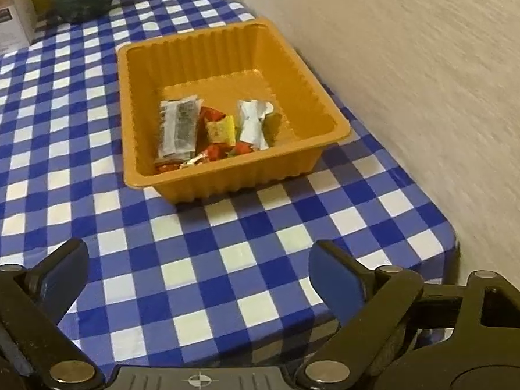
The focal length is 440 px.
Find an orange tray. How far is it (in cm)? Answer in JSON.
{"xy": [240, 60], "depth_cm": 61.3}
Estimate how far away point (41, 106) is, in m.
0.630
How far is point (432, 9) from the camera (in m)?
0.329
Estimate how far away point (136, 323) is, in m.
0.347
